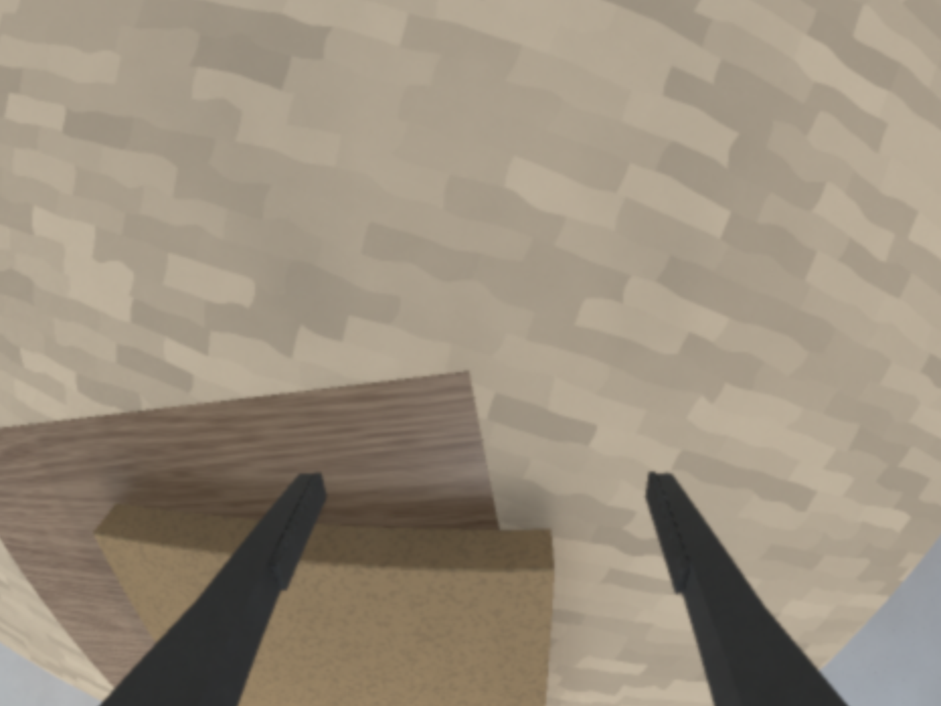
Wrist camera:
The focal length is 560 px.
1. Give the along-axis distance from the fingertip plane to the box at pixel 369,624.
About 1.3 centimetres.
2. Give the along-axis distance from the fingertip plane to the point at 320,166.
About 3.4 centimetres.
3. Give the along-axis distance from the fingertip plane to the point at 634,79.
About 3.4 centimetres.
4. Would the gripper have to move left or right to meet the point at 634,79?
Pretty sure it's right.
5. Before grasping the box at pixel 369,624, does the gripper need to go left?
yep
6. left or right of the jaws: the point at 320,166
That's left.
